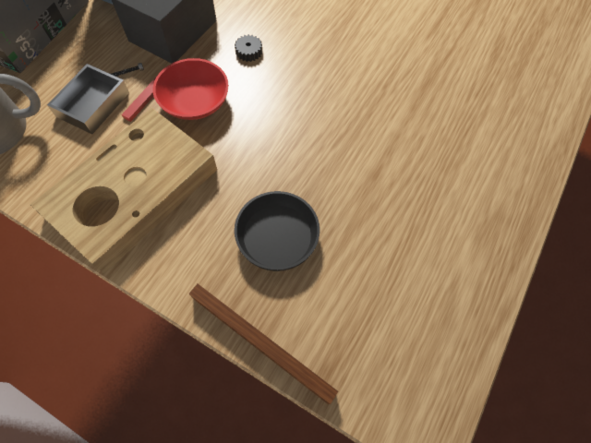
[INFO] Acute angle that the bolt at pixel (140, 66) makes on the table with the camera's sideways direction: 24°
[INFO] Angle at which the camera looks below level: 65°
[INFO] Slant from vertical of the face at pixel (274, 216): 90°
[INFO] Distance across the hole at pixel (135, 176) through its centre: 2.3 centimeters
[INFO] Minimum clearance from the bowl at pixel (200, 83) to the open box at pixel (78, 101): 3.9 centimeters
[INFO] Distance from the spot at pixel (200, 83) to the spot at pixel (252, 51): 7.9 centimeters
